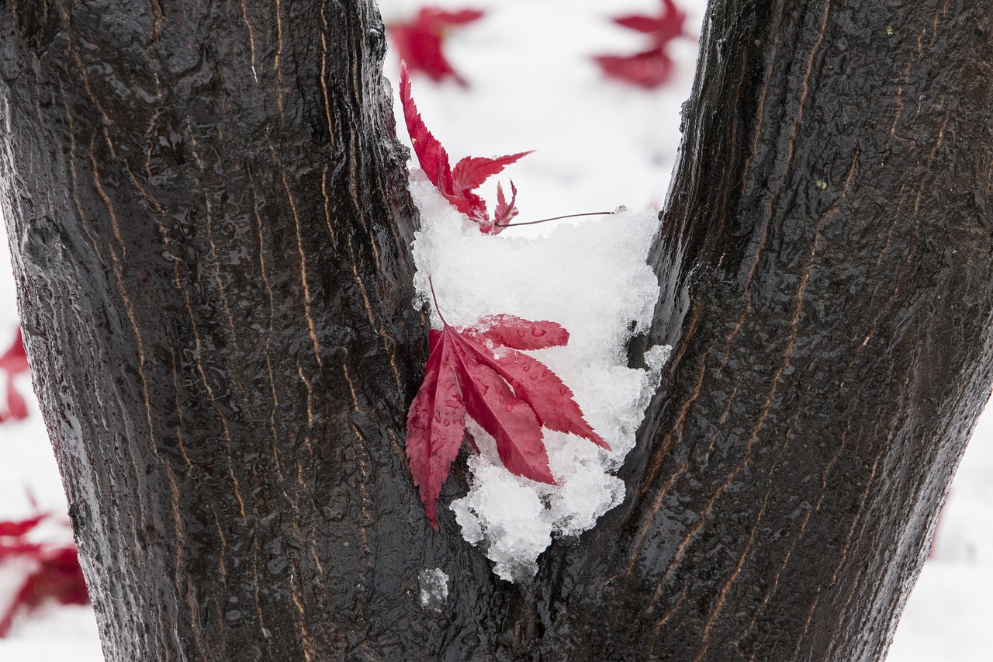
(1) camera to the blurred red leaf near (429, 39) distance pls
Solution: 0.733 m
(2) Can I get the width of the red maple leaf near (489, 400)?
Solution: 0.062 m
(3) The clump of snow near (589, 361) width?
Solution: 0.077 m
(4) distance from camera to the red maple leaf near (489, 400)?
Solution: 0.364 m
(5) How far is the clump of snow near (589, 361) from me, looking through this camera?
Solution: 0.392 m
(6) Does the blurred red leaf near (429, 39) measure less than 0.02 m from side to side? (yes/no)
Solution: No
